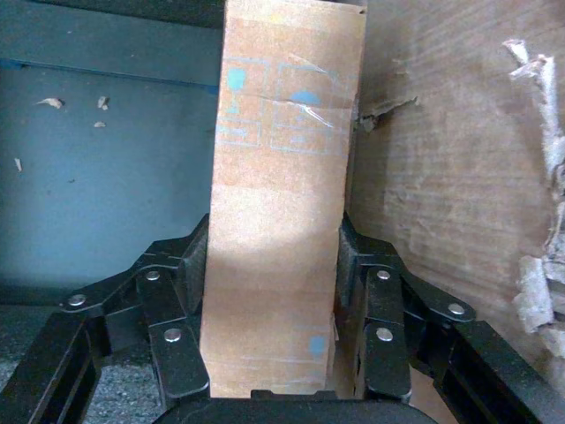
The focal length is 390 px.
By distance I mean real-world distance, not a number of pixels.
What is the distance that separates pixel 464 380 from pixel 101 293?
0.096 m

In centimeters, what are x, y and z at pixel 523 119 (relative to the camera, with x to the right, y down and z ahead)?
(6.6, -2.5, 11.1)

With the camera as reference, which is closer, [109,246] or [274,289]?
[274,289]

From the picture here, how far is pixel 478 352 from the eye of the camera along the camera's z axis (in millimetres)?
91

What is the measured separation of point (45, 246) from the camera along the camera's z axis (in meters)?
0.287

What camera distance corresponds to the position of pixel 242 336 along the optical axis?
0.142 m

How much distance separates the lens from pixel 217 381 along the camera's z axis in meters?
0.140

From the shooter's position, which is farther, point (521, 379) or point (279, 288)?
point (279, 288)

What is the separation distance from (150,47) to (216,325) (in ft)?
0.737

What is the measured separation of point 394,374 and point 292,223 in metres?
0.072

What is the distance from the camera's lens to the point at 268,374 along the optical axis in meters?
0.143

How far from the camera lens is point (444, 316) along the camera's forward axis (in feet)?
0.338

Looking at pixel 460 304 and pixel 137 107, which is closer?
pixel 460 304

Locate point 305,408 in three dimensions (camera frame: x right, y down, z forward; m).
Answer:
(0.004, 0.036, 0.070)

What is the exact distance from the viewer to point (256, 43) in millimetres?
142

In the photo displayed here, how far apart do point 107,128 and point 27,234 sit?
0.339 ft

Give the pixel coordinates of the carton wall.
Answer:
[449,159]

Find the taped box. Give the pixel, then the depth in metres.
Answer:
(287, 133), 0.144 metres

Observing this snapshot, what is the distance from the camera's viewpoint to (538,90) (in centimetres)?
10.7
